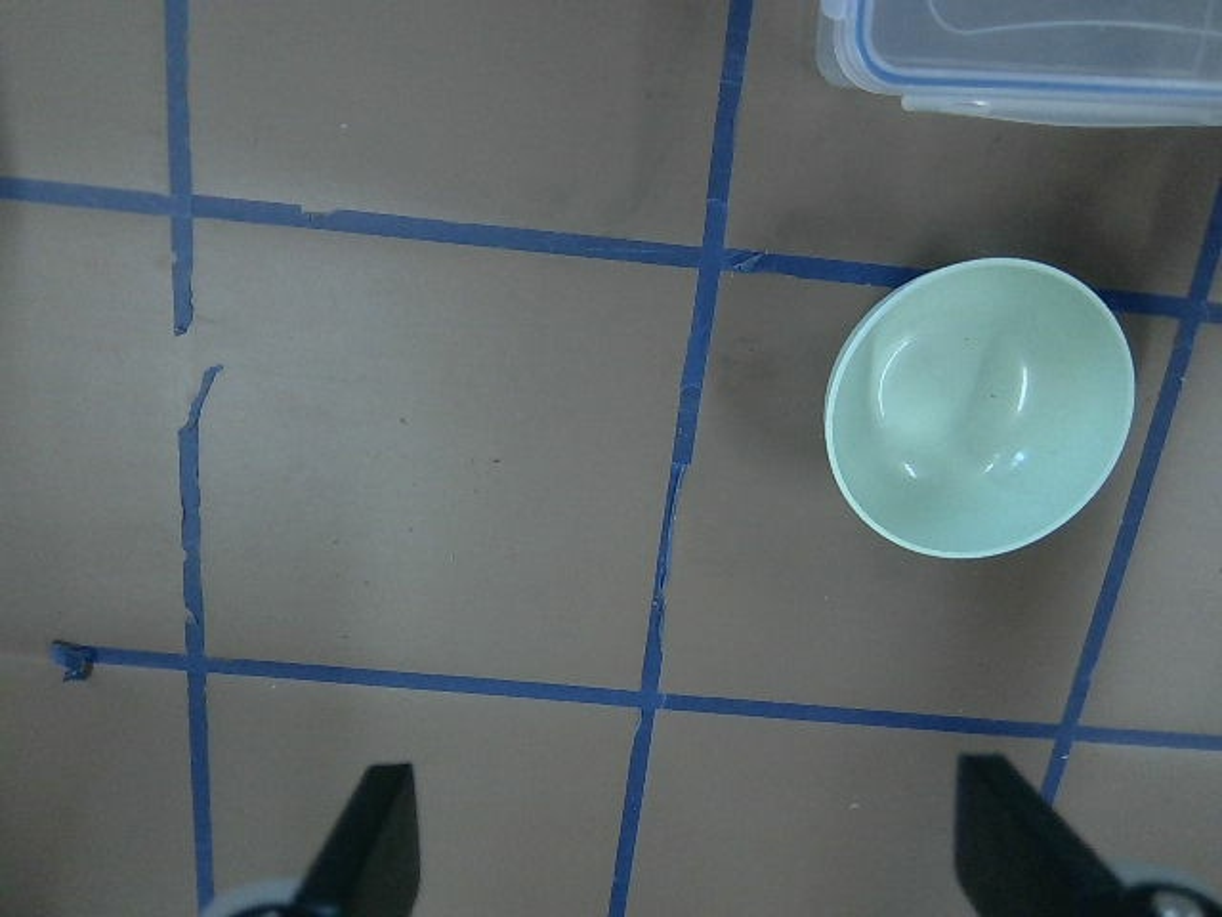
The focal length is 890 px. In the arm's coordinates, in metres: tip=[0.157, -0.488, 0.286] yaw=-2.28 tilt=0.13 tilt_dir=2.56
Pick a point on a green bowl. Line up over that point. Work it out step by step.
Green bowl: at (978, 419)
Spot straight below the gripper: (629, 435)
Error right in the image ≈ 0.172 m
Error up in the image ≈ 0.005 m
Image right, in the arm's axes = (cos(yaw), sin(yaw)) = (cos(-2.28), sin(-2.28)) = (-0.651, -0.759)
Image up, in the arm's axes = (-sin(yaw), cos(yaw)) = (0.759, -0.651)
Move = error right · image right + error up · image up = 0.172 · (-0.651, -0.759) + 0.005 · (0.759, -0.651) = (-0.108, -0.134) m
New position = tip + move = (0.157, -0.488) + (-0.108, -0.134) = (0.049, -0.622) m
Distance to move = √((-0.108)² + (-0.134)²) = 0.172 m
Lined up to begin with (within 0.02 m)? 0.172 ≥ 0.02, so no
